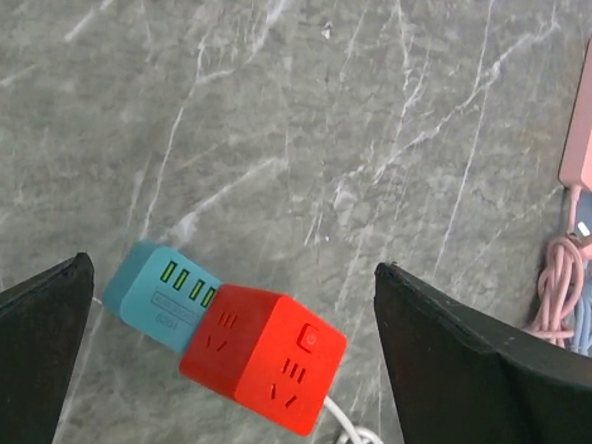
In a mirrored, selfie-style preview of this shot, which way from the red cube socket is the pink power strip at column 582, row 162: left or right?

left

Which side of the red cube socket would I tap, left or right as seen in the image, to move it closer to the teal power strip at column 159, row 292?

right

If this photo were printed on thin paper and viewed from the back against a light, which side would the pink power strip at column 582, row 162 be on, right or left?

left

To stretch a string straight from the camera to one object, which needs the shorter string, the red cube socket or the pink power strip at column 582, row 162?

the red cube socket

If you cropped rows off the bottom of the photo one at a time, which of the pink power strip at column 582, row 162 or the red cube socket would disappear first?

the red cube socket

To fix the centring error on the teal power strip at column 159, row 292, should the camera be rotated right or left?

left

